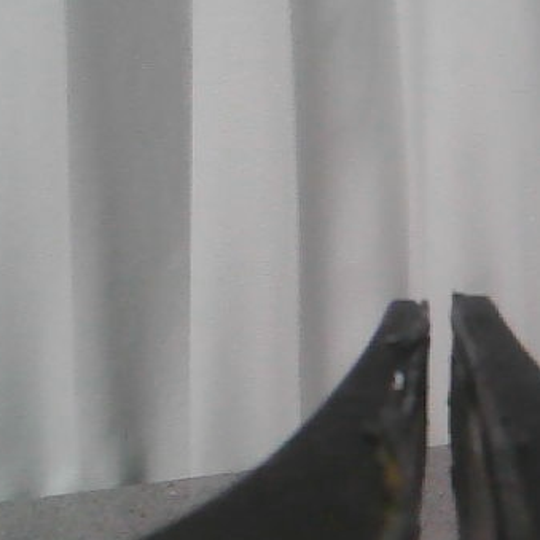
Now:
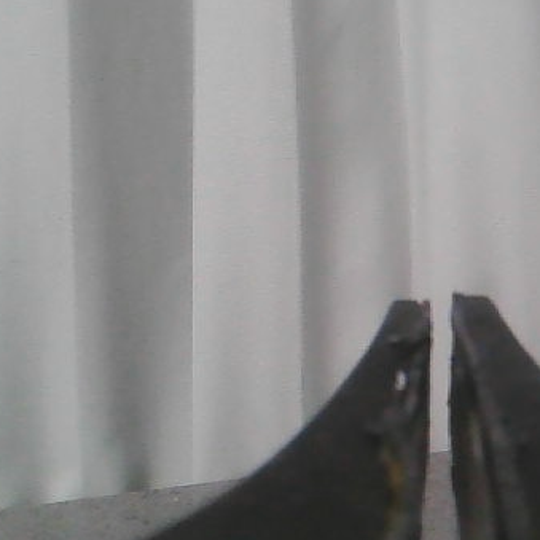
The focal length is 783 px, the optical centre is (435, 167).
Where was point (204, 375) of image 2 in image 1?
[202, 369]
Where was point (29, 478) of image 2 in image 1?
[26, 472]
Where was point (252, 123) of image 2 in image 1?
[251, 118]
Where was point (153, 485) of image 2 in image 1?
[151, 477]
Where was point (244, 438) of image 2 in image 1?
[242, 433]
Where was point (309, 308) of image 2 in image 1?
[308, 303]
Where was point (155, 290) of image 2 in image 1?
[153, 285]
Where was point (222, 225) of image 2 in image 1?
[220, 220]
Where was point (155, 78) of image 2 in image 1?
[154, 73]
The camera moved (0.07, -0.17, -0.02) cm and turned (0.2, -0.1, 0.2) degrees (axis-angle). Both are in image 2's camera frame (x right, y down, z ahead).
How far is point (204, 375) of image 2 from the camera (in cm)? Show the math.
In image 1: (202, 369)
Lens distortion: small
Corrected for the turn = (202, 369) rotated by (-0.2, 0.1, -0.2) degrees = (204, 373)
Shift in y = 373 − 375 = -2 px, too small to triangulate
Depth by eye ≈ 63.6 cm
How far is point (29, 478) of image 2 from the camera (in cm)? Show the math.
In image 1: (26, 472)
Lens distortion: too large to triangulate
Depth by eye ≈ 63.4 cm
